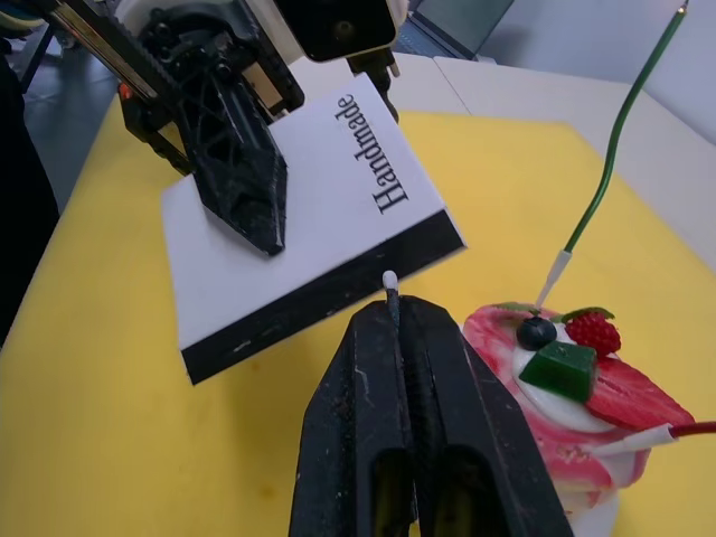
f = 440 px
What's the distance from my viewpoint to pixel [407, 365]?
74mm
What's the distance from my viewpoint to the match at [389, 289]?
103mm
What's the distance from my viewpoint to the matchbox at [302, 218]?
119mm
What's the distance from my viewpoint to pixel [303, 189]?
123mm
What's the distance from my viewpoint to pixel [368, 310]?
95mm
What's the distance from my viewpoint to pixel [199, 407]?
187mm
